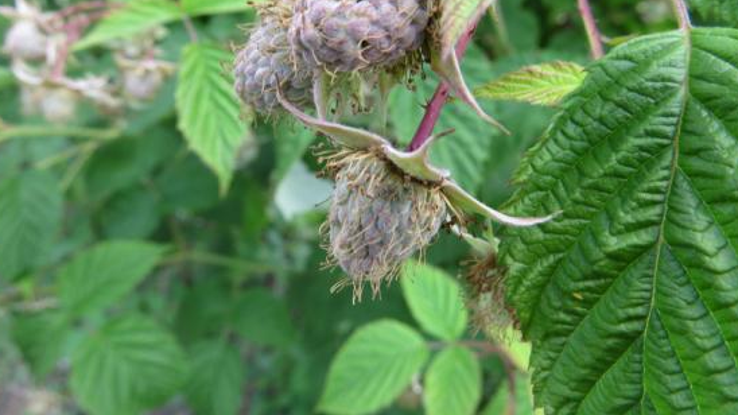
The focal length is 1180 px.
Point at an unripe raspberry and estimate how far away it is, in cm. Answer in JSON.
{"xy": [362, 7], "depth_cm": 11.6}
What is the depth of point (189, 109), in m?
0.198
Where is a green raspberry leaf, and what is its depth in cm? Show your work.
Position in the image: (209, 108)
Endpoints: (197, 42), (224, 192)
Apparent size = √((224 - 197)² + (192 - 42)²) = 152 px
Actual size ≈ 2.6 cm
Depth = focal length · actual size / apparent size = 1180 · 2.6 / 152 = 20.2 cm
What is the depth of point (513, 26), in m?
0.245
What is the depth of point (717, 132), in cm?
11.7
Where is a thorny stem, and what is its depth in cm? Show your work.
Position in the image: (438, 100)
Endpoints: (412, 151), (473, 26)
Apparent size = √((473 - 412)² + (151 - 26)²) = 139 px
Actual size ≈ 1.4 cm
Depth = focal length · actual size / apparent size = 1180 · 1.4 / 139 = 11.9 cm
